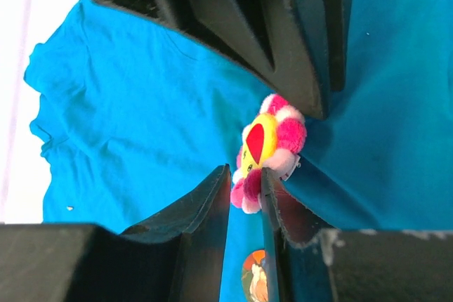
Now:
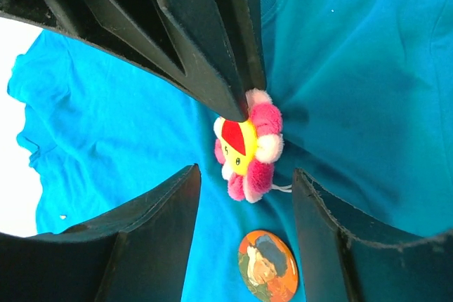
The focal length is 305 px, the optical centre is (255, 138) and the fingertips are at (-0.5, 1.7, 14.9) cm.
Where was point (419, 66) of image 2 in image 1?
out of view
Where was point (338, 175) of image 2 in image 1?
[354, 206]
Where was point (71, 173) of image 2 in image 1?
[81, 167]
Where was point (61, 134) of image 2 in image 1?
[74, 129]
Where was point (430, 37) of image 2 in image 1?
out of view
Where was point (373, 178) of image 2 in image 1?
[391, 214]
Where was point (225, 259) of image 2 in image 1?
[229, 272]
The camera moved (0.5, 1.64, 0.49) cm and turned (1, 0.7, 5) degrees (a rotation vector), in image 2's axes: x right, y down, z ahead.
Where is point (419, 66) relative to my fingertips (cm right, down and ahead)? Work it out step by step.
Same point in image 1: out of view, so can't triangulate
Depth by eye: about 13.7 cm
Right of the camera = (x - centre x) * depth / focal length = (419 - 255) * 13.7 / 305 = 7.4 cm
Down from the camera = (y - centre y) * depth / focal length = (66 - 138) * 13.7 / 305 = -3.2 cm
Offset = (right, down, depth) - fingertips = (7.4, -3.2, 13.7) - (-0.5, 1.7, 14.9) = (7.9, -4.9, -1.2) cm
Between the fingers? no
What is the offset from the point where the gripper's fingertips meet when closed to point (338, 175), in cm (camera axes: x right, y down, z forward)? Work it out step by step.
Same point in image 1: (354, 206)
Lens distortion: small
Corrected for the turn = (354, 206) rotated by (-1, -0.7, -5) degrees = (356, 203)
Shift in y = 203 - 175 = 28 px
Pixels from centre = 203 - 138 = 65 px
Depth = (focal length * move down - pixels from centre * move ahead) / shift = (305 * 1.64 - 65 * 0.49) / 28 = (500.2 - 31.85) / 28 = 468.35 / 28 = 16.7 cm
Right of the camera = (x - centre x) * depth / focal length = (338 - 255) * 16.7 / 305 = 4.5 cm
Down from the camera = (y - centre y) * depth / focal length = (175 - 138) * 16.7 / 305 = 2.0 cm
Offset = (right, down, depth) - fingertips = (4.5, 2.0, 16.7) - (-0.5, 1.7, 14.9) = (5.0, 0.3, 1.8) cm
Between the fingers? no
